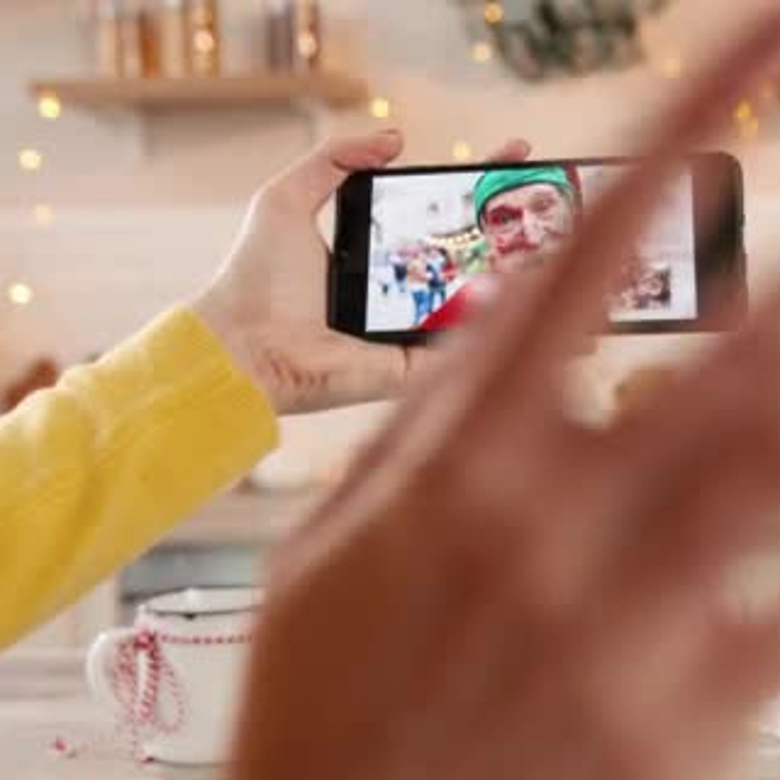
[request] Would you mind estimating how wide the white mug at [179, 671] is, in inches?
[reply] The real-world width of the white mug at [179, 671] is close to 3.2 in.
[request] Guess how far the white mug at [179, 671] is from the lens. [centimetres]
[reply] The white mug at [179, 671] appears at a camera distance of 128.2 cm.
